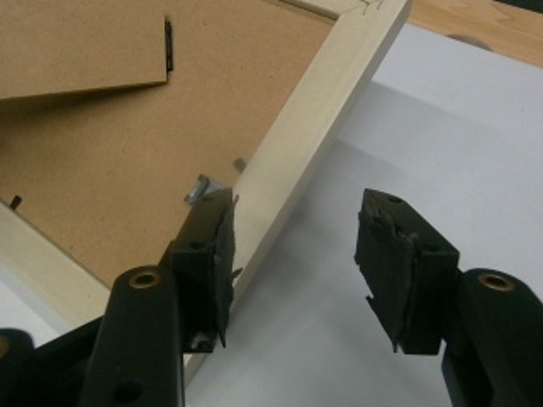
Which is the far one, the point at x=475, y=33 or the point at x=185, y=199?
Between the point at x=475, y=33 and the point at x=185, y=199, the one lying at greater depth is the point at x=475, y=33.
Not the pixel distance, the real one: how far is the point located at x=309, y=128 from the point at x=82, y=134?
The distance separating the point located at x=309, y=128 and the point at x=82, y=134 is roughly 4 inches.
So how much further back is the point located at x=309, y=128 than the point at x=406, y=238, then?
The difference in camera distance, the point located at x=309, y=128 minus the point at x=406, y=238, is 3 inches.
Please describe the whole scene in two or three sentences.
Two black gripper fingers with worn, dark pads reach in from the bottom of the view, with one beside the pale wooden edge of a frame and the other over a white surface. The frame holds a brown board with small metal and dark fittings on it, and another brown panel is at the upper left. Some light wood-grained surface shows at the top right.
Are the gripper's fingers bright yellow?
No, they're black.
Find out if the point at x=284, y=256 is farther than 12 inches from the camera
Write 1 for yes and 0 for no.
0
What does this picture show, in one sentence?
A black two-fingered gripper is open over the edge of a pale wooden frame with a brown backing board, lying on a white surface.
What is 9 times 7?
63
